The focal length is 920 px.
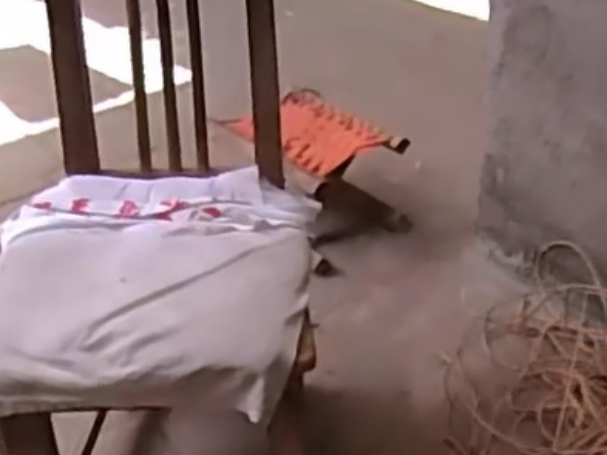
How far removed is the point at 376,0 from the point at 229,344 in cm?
195.2

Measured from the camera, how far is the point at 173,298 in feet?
3.16

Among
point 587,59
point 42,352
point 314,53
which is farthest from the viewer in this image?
point 314,53

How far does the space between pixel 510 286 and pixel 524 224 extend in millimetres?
107

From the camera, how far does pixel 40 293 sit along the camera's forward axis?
1006mm

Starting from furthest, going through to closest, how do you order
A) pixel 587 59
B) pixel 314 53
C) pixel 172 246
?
pixel 314 53 > pixel 587 59 > pixel 172 246

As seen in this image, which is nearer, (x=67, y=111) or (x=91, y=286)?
(x=91, y=286)

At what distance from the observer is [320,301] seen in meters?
1.57

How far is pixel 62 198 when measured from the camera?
1.12 m

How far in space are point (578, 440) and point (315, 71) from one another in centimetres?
180.7

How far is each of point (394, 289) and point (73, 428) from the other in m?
0.68

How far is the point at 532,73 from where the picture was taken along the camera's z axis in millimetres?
1376

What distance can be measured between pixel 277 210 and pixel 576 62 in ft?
1.68

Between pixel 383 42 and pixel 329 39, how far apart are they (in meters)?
0.17

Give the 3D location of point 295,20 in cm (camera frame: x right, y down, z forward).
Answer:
(-2.0, -62.5, 279.1)

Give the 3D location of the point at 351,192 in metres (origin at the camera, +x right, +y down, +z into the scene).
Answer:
(0.088, -0.064, 1.657)

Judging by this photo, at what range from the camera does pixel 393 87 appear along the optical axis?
2729 millimetres

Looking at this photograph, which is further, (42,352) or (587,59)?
(587,59)

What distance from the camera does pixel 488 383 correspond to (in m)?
1.31

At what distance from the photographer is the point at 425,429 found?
1240mm

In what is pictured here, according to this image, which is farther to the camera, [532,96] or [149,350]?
[532,96]

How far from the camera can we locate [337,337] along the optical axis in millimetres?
1480

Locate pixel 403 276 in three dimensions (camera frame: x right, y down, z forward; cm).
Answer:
(18.1, 8.8, 164.2)
